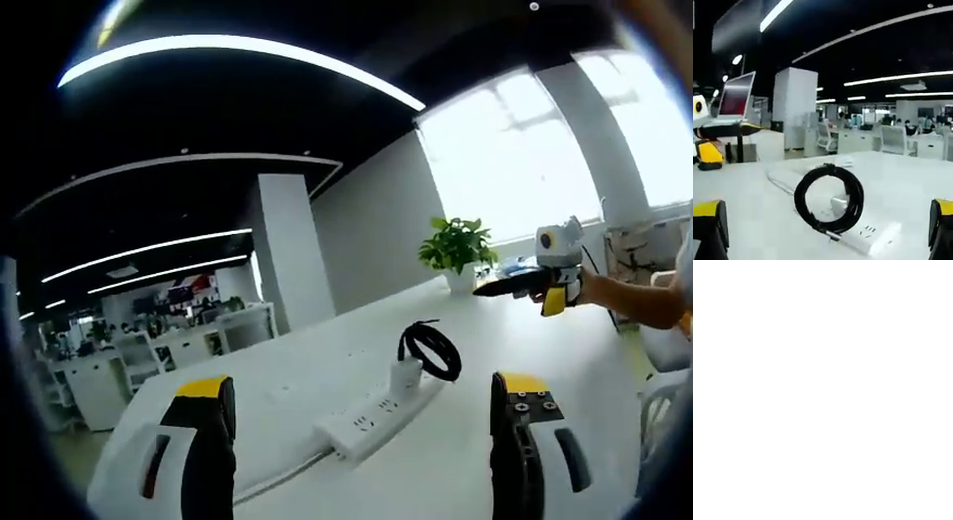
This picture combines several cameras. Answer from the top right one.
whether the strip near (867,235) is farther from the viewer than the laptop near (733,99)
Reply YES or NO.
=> NO.
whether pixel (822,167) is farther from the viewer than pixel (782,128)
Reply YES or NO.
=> NO.
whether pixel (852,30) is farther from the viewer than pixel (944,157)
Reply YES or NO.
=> YES.
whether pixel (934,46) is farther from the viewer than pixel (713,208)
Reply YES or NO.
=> YES.
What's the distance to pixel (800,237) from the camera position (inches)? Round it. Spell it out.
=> Ten inches.
